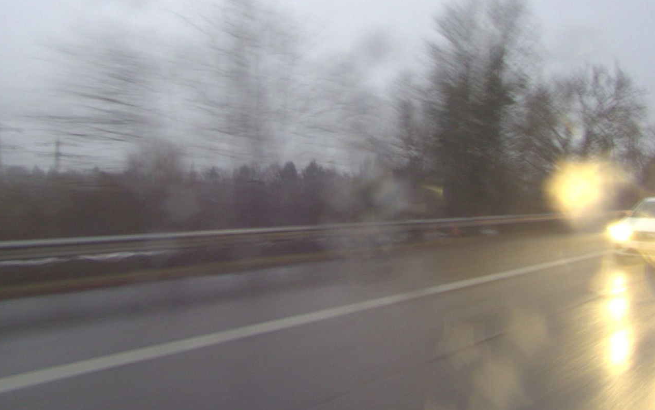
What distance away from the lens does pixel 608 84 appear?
42218 millimetres

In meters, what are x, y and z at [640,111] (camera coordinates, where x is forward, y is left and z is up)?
(38.73, -21.79, 6.37)

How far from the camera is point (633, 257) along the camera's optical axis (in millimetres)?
12354

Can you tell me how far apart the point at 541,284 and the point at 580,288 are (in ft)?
1.90

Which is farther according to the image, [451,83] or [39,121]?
[451,83]

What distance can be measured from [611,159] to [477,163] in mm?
20742

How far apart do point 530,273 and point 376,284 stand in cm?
954

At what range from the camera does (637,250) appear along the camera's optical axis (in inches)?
485

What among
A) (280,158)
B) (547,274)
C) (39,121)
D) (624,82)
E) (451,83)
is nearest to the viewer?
(547,274)

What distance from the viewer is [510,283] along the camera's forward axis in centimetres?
922

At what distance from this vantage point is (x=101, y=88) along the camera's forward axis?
13.0 m

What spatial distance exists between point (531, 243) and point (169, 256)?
35.0 ft

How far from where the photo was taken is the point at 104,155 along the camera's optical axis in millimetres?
12307

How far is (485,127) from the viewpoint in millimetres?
24613

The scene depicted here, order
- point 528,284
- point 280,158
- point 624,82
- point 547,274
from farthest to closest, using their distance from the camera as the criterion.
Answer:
point 624,82 > point 280,158 > point 547,274 > point 528,284

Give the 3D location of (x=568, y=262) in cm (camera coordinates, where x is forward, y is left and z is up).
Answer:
(1195, -522, -120)

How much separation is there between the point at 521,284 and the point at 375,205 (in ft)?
33.8

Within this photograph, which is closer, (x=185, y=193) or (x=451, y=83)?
(x=185, y=193)

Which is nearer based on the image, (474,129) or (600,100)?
(474,129)

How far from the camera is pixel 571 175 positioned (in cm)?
4131

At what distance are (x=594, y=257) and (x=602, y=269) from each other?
1979mm

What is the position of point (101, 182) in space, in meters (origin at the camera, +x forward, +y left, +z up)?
(12.88, 5.92, 0.56)

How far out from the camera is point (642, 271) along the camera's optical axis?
1204cm
